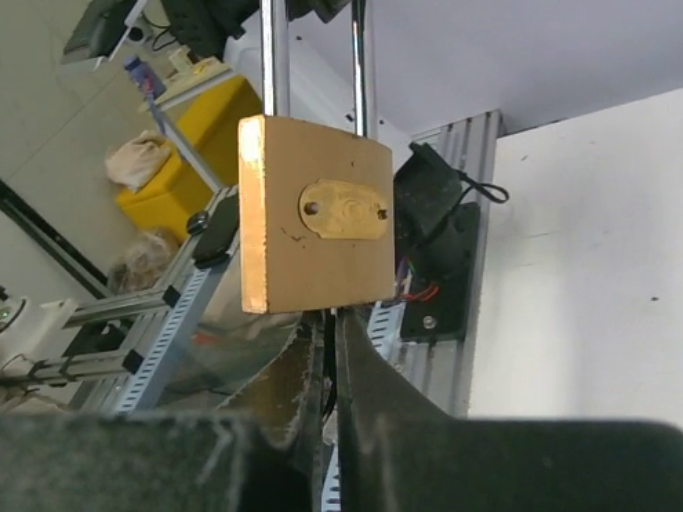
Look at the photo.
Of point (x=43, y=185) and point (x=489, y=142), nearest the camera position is point (x=489, y=142).
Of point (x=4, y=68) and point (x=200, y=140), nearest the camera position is point (x=4, y=68).
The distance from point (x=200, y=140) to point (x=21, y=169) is 0.8 metres.
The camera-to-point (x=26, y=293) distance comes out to 2.3 metres.
